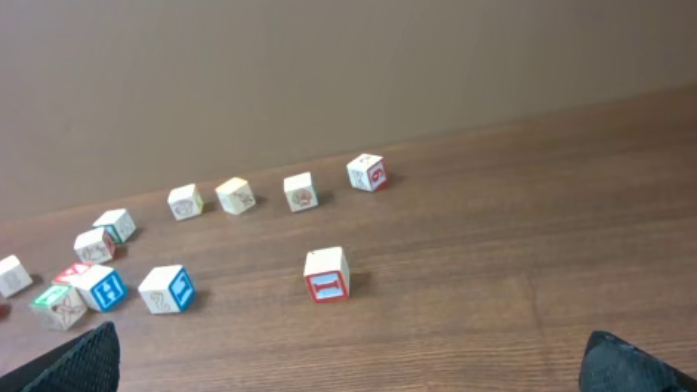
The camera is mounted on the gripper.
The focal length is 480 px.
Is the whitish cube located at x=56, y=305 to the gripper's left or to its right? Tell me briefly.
From what I can see, left.
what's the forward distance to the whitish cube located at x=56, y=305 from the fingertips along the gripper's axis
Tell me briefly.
Approx. 270 millimetres.
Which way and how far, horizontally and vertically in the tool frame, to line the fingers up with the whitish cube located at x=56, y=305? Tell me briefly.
You'd move 267 millimetres left and 212 millimetres down.
